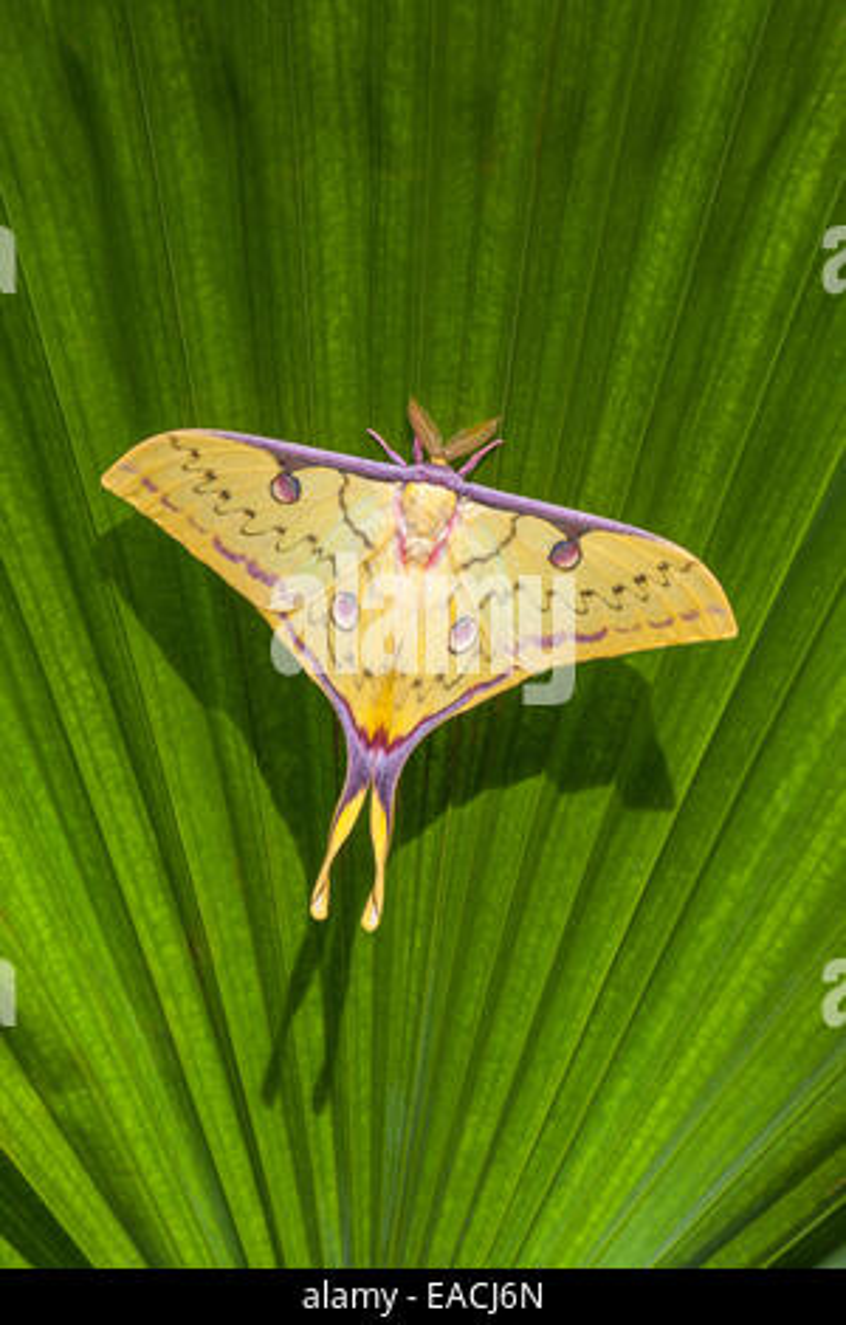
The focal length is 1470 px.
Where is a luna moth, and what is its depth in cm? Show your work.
Location: (413, 542)
Opposite edges: (102, 480), (734, 632)
Size in the image = sqrt((734 - 102)^2 + (632 - 480)^2) = 650 px
Physical size: about 9.8 cm
Distance = focal length * physical size / size in the image = 1470 * 9.8 / 650 = 22.2 cm
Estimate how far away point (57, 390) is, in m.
0.205
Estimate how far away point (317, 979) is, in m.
0.213
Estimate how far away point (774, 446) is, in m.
0.206
